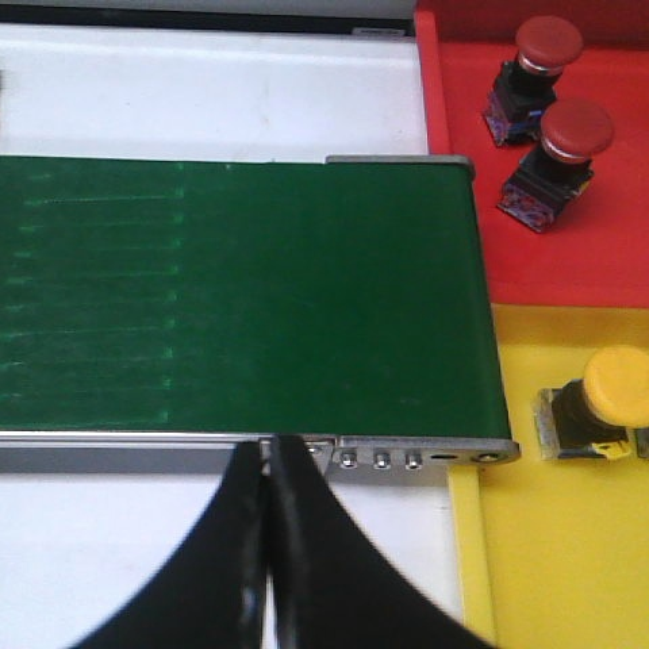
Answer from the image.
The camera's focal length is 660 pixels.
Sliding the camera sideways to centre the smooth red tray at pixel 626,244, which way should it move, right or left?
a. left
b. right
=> b.
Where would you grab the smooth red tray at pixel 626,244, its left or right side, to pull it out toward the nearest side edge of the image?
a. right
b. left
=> a.
